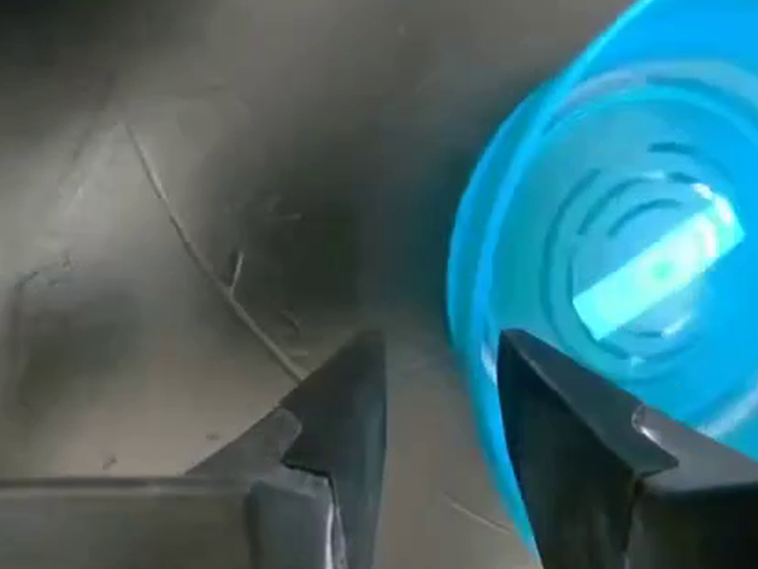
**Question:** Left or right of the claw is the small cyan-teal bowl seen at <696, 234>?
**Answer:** right

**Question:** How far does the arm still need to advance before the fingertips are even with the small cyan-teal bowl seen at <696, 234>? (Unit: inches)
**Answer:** 1.7 in

